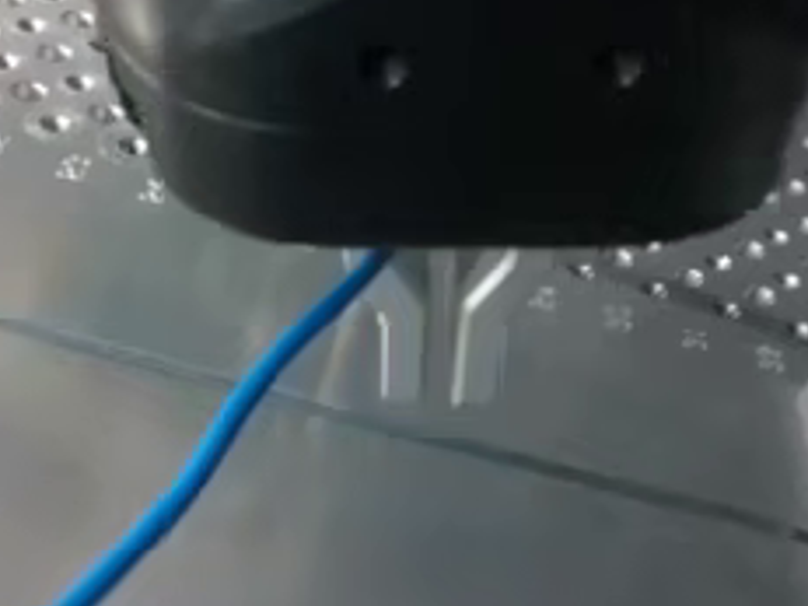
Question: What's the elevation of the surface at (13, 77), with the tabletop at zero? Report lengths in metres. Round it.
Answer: 0.00 metres.

